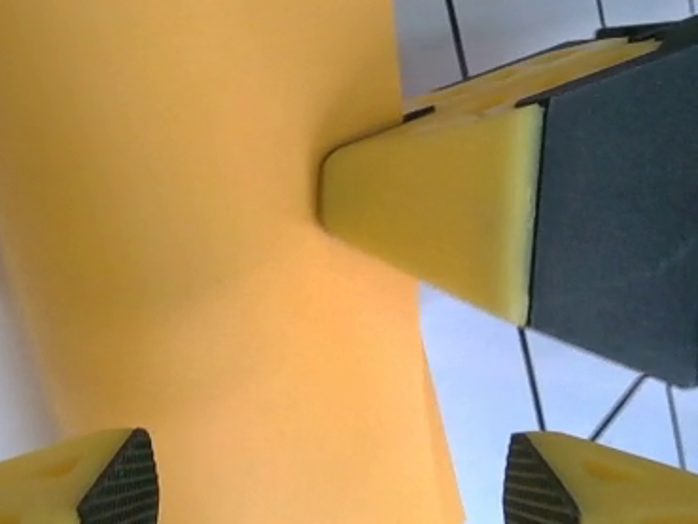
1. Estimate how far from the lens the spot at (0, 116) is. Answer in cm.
The distance between the lens and the spot at (0, 116) is 11.1 centimetres.
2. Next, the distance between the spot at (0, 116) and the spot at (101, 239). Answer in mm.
A straight line from the spot at (0, 116) to the spot at (101, 239) would be 24 millimetres long.
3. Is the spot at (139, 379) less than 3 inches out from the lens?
no
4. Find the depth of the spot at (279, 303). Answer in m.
The distance between the lens and the spot at (279, 303) is 0.135 metres.
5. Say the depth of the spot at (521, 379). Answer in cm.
The range from the camera to the spot at (521, 379) is 25.0 centimetres.
